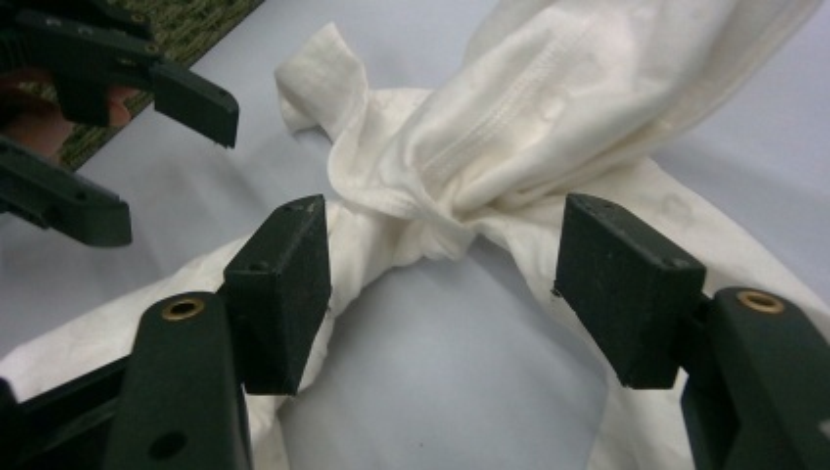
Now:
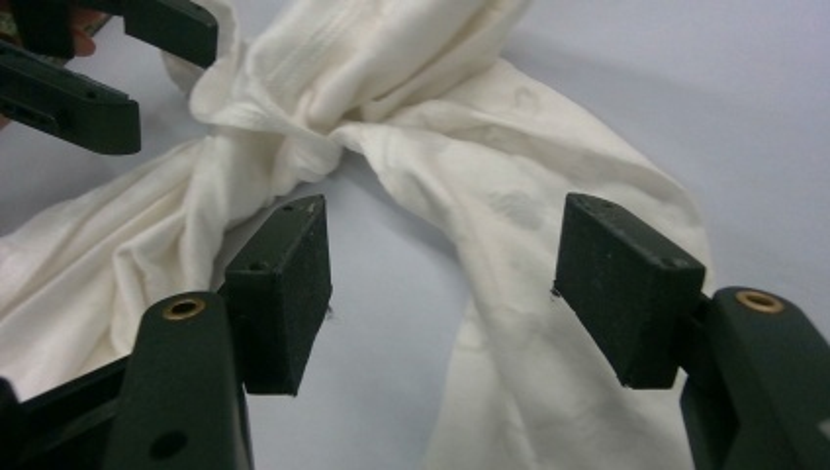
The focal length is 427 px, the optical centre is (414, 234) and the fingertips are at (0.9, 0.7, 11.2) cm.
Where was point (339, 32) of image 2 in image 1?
[499, 127]
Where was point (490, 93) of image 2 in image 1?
[634, 194]
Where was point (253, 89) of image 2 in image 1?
[410, 179]
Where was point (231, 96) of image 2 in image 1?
[383, 183]
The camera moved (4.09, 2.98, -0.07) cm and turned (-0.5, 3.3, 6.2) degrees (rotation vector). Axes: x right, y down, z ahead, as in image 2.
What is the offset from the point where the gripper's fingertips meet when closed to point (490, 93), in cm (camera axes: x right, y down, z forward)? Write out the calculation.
Match in image 1: (634, 194)
Lens distortion: small
With the camera's turn undone = (634, 194) rotated by (0.5, -3.3, -6.2) degrees = (598, 170)
Shift in x = 598 − 490 = 108 px
Pixels from centre = 598 − 414 = 184 px
Depth = (focal length × move right − pixels from centre × move ahead) / shift = (427 × 4.09 − 184 × (-0.07)) / 108 = (1746.43 − (-12.88)) / 108 = 1759.31 / 108 = 16.3 cm
Right of the camera = (x − centre x) × depth / focal length = (490 − 414) × 16.3 / 427 = 2.9 cm
Down from the camera = (y − centre y) × depth / focal length = (93 − 234) × 16.3 / 427 = -5.4 cm
Offset = (right, down, depth) − fingertips = (2.9, -5.4, 16.3) − (0.9, 0.7, 11.2) = (2.0, -6.1, 5.1) cm
Would closing now pinch that exact spot? no
